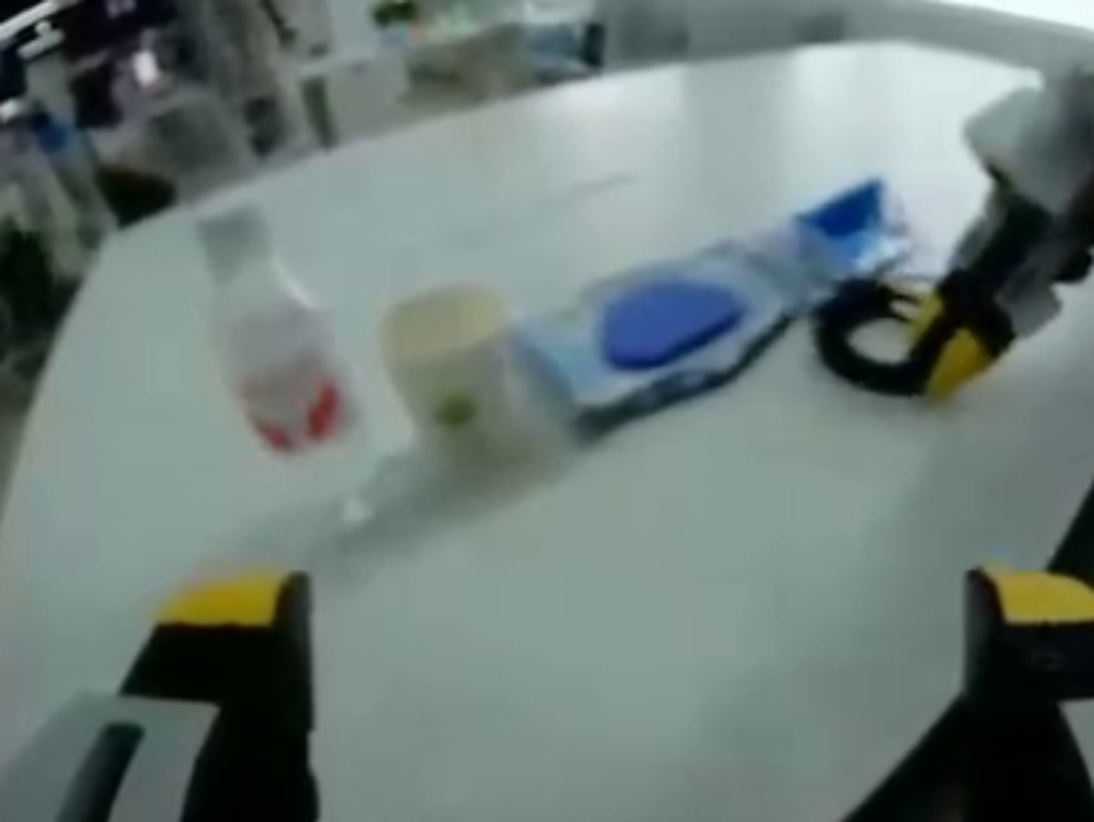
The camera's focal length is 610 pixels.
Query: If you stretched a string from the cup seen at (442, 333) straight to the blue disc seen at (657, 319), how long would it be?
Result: 0.161 meters
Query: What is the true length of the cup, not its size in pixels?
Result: 0.090 meters
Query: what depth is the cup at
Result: 0.308 meters
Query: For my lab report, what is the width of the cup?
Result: 0.061 meters
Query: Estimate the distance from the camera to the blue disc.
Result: 0.419 meters
